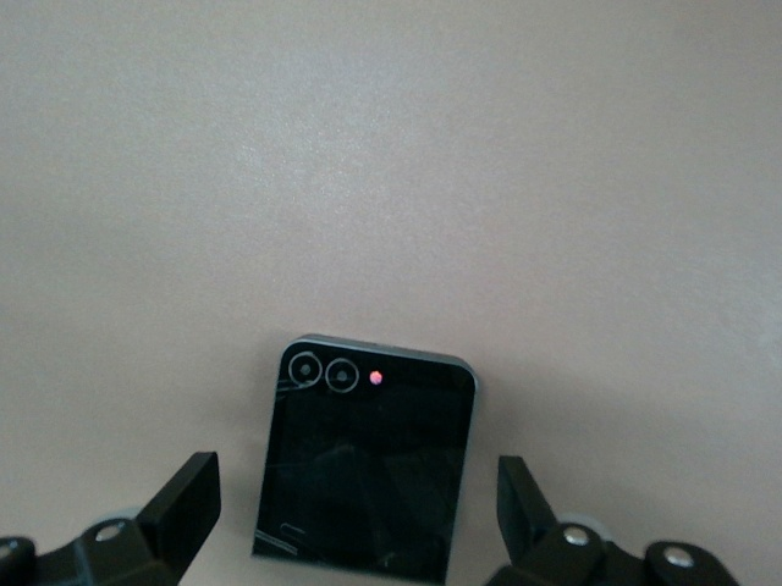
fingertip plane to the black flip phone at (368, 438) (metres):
0.005
